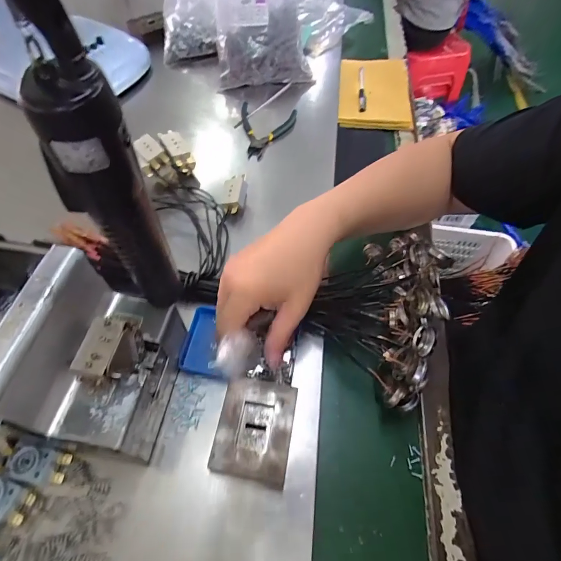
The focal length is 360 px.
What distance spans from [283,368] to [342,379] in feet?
0.21

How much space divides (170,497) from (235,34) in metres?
0.67

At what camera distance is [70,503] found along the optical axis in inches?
12.03

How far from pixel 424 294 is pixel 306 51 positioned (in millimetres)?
640

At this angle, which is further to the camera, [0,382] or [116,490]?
[116,490]

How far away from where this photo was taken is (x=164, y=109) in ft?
2.73

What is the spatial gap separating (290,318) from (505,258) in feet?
3.27

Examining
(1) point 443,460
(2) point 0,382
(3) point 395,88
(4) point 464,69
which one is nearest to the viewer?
(2) point 0,382

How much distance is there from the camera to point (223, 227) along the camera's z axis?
47.1cm

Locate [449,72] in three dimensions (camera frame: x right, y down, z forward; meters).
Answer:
(0.693, -0.850, 1.476)

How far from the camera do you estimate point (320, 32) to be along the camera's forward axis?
30.07 inches

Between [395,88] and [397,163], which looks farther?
[395,88]

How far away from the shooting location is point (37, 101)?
0.15 m

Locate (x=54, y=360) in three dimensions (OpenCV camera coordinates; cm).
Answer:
(-17.2, 6.1, 27.5)

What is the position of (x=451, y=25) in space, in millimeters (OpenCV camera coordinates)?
(653, -974, 1379)

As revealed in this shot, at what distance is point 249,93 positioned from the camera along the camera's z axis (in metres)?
0.67

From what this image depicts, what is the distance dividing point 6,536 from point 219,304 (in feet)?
0.82

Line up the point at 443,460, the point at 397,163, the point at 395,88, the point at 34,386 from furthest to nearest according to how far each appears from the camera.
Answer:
the point at 395,88 → the point at 397,163 → the point at 443,460 → the point at 34,386

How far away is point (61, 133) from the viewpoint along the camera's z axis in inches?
6.09

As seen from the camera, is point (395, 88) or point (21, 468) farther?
point (395, 88)

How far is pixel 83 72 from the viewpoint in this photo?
0.15 meters

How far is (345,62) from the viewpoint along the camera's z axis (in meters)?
0.76

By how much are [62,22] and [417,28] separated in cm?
148.6
